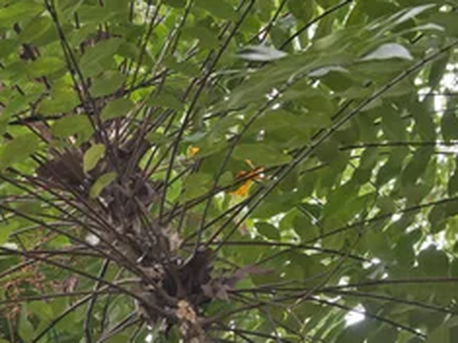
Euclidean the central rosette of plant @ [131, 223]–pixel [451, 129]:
0.48 m
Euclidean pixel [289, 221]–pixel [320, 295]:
0.24 m
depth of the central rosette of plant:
2.12 m
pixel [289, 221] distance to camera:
2.33 m
